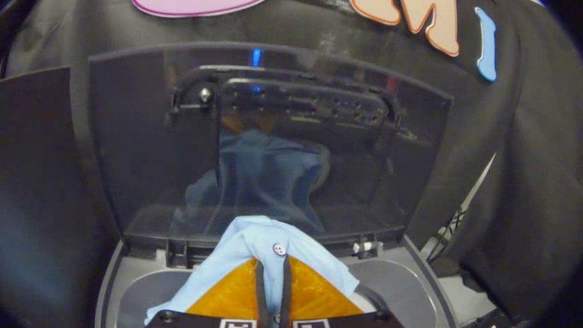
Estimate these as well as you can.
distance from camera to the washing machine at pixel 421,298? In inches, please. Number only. 7.3
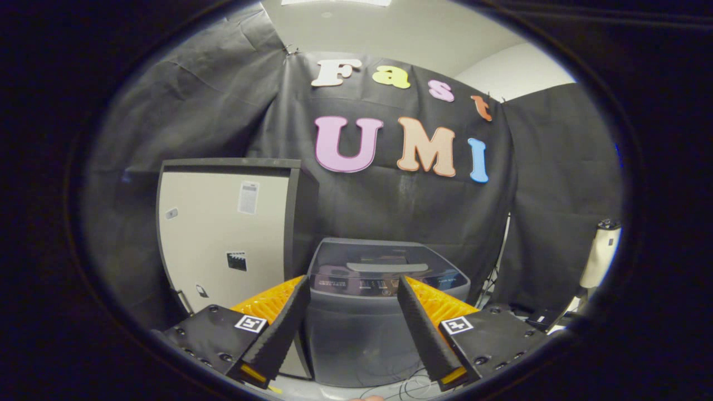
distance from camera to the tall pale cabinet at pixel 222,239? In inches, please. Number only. 9.5
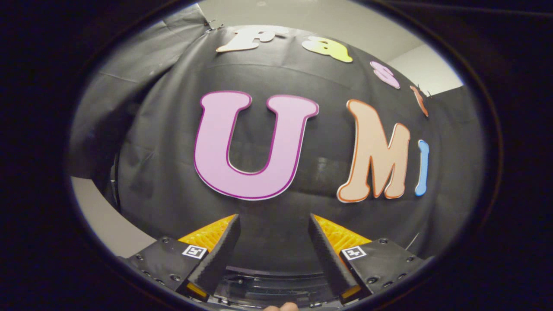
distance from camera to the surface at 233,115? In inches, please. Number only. 12.8
